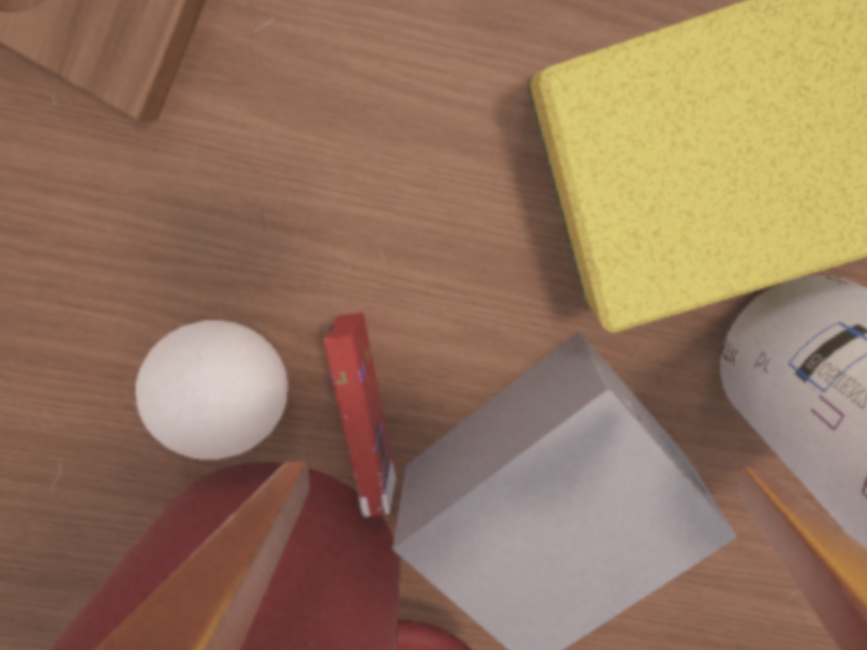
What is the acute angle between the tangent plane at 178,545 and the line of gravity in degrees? ~2°.
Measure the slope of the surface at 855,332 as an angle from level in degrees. ~90°.
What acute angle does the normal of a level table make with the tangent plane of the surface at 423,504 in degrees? ~0°.
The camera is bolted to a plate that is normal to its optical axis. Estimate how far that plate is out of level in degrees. ~20°.
